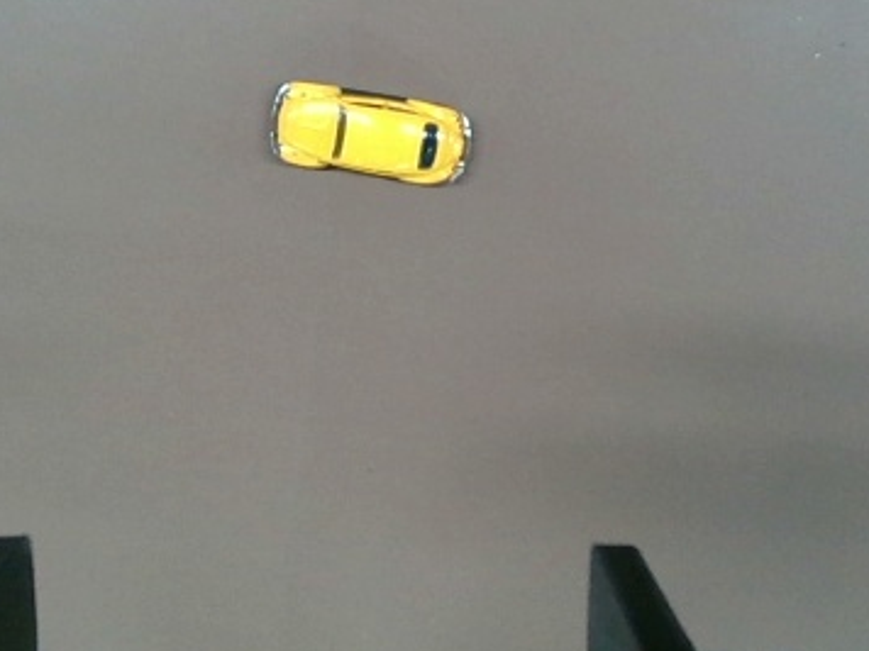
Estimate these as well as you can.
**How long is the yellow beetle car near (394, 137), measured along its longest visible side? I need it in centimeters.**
11.1cm.

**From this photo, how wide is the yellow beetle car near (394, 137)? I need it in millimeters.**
44mm.

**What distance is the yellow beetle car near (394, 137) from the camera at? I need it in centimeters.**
51.9cm.

